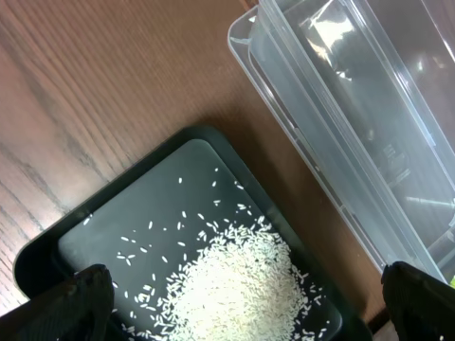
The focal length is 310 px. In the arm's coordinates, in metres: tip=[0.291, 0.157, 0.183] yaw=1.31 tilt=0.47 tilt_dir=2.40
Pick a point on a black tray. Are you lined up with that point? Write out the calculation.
Black tray: at (80, 242)
Spot straight below the gripper: (196, 199)
Offset right in the picture ≈ -0.101 m
Offset up in the picture ≈ -0.036 m
Picture right, in the arm's axes = (cos(yaw), sin(yaw)) = (cos(1.31), sin(1.31)) = (0.258, 0.966)
Picture up, in the arm's axes = (-sin(yaw), cos(yaw)) = (-0.966, 0.258)
Move = offset right × picture right + offset up × picture up = -0.101 × (0.258, 0.966) + (-0.036) × (-0.966, 0.258) = (0.009, -0.107) m
New position = tip + move = (0.291, 0.157) + (0.009, -0.107) = (0.300, 0.050) m
Distance to move = √(0.009² + (-0.107)²) = 0.107 m
Lined up (within 0.02 m)? 0.107 ≥ 0.02, so no
